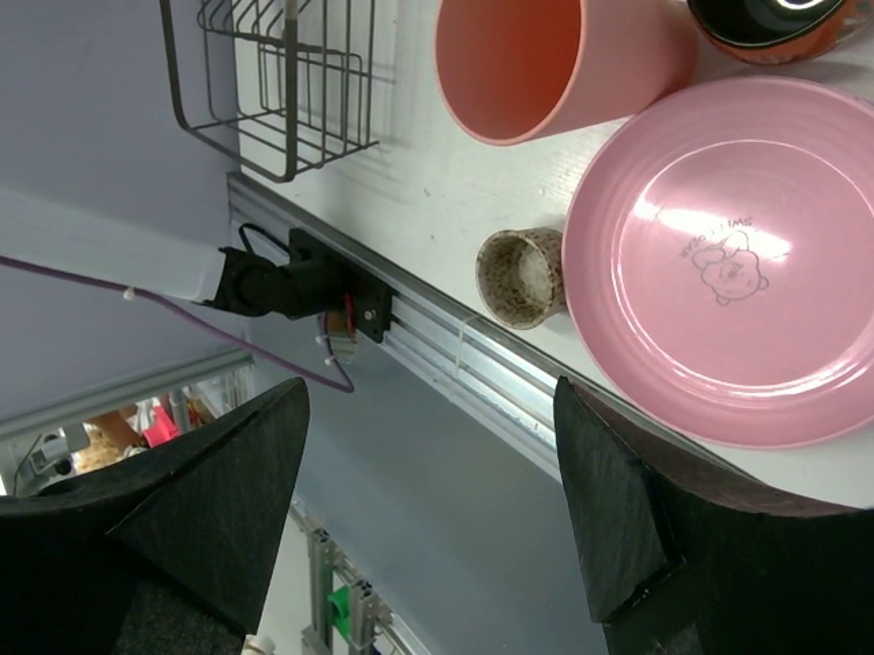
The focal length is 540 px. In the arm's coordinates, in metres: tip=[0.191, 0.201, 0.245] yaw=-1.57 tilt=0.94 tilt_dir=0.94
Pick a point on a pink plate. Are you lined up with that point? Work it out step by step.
Pink plate: at (738, 259)
Going straight down, the gripper lands at: (754, 254)
Offset right in the picture ≈ -0.008 m
Offset up in the picture ≈ -0.004 m
Picture right, in the arm's axes = (cos(yaw), sin(yaw)) = (cos(-1.57), sin(-1.57)) = (0.001, -1.000)
Picture up, in the arm's axes = (-sin(yaw), cos(yaw)) = (1.000, 0.001)
Move = offset right * picture right + offset up * picture up = -0.008 * (0.001, -1.000) + (-0.004) * (1.000, 0.001) = (-0.004, 0.008) m
Goal = tip + move = (0.191, 0.201) + (-0.004, 0.008) = (0.187, 0.209) m
Distance to move = sqrt((-0.004)^2 + 0.008^2) = 0.009 m
Lined up (within 0.02 m)? 0.009 < 0.02, so yes
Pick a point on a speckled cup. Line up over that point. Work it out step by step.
Speckled cup: at (522, 277)
Going straight down, the gripper lands at: (754, 254)
Offset right in the picture ≈ -0.160 m
Offset up in the picture ≈ -0.047 m
Picture right, in the arm's axes = (cos(yaw), sin(yaw)) = (cos(-1.57), sin(-1.57)) = (0.001, -1.000)
Picture up, in the arm's axes = (-sin(yaw), cos(yaw)) = (1.000, 0.001)
Move = offset right * picture right + offset up * picture up = -0.160 * (0.001, -1.000) + (-0.047) * (1.000, 0.001) = (-0.047, 0.160) m
Goal = tip + move = (0.191, 0.201) + (-0.047, 0.160) = (0.144, 0.361) m
Distance to move = sqrt((-0.047)^2 + 0.160^2) = 0.167 m
Lined up before the move (within 0.02 m)? 0.167 >= 0.02, so no
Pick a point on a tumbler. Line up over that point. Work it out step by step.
Tumbler: at (546, 56)
Going straight down, the gripper lands at: (754, 254)
Offset right in the picture ≈ -0.104 m
Offset up in the picture ≈ 0.101 m
Picture right, in the arm's axes = (cos(yaw), sin(yaw)) = (cos(-1.57), sin(-1.57)) = (0.001, -1.000)
Picture up, in the arm's axes = (-sin(yaw), cos(yaw)) = (1.000, 0.001)
Move = offset right * picture right + offset up * picture up = -0.104 * (0.001, -1.000) + 0.101 * (1.000, 0.001) = (0.101, 0.104) m
Goal = tip + move = (0.191, 0.201) + (0.101, 0.104) = (0.292, 0.305) m
Distance to move = sqrt(0.101^2 + 0.104^2) = 0.145 m
Lined up before the move (within 0.02 m)? 0.145 >= 0.02, so no
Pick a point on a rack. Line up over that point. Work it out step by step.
Rack: at (287, 96)
Going straight down, the gripper lands at: (754, 254)
Offset right in the picture ≈ -0.312 m
Offset up in the picture ≈ 0.085 m
Picture right, in the arm's axes = (cos(yaw), sin(yaw)) = (cos(-1.57), sin(-1.57)) = (0.001, -1.000)
Picture up, in the arm's axes = (-sin(yaw), cos(yaw)) = (1.000, 0.001)
Move = offset right * picture right + offset up * picture up = -0.312 * (0.001, -1.000) + 0.085 * (1.000, 0.001) = (0.085, 0.312) m
Goal = tip + move = (0.191, 0.201) + (0.085, 0.312) = (0.276, 0.513) m
Distance to move = sqrt(0.085^2 + 0.312^2) = 0.323 m
Lined up before the move (within 0.02 m)? 0.323 >= 0.02, so no
